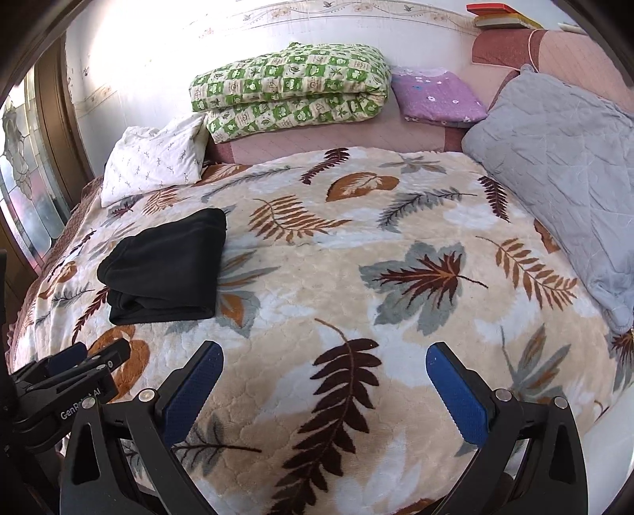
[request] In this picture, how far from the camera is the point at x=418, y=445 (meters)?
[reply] In this image, the depth of the point at x=418, y=445 is roughly 0.14 m.
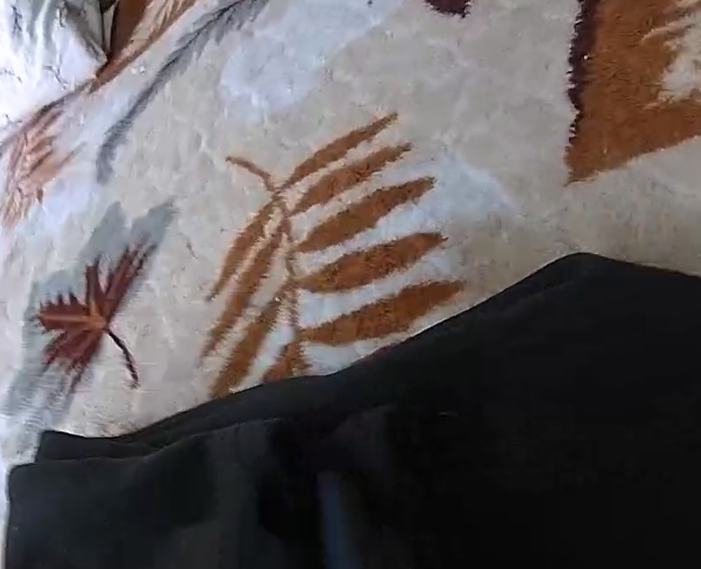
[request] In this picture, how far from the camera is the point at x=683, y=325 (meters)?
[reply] In this image, the depth of the point at x=683, y=325 is roughly 0.10 m.
